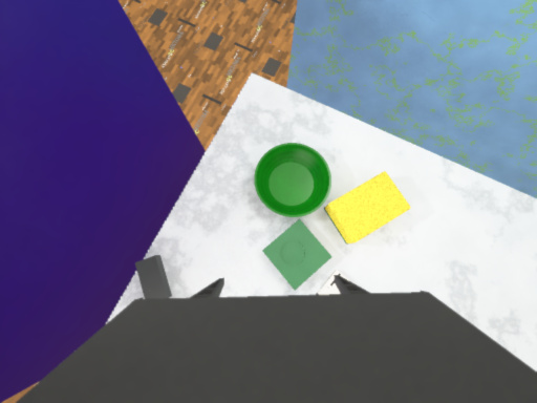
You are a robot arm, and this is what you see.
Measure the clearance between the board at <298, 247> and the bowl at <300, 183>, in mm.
approximately 9 mm
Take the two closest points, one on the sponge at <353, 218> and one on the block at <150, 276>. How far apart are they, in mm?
approximately 279 mm
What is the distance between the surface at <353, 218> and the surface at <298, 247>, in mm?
approximately 97 mm
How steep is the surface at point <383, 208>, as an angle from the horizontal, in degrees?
approximately 0°
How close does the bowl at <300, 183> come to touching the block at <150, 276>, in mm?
approximately 184 mm
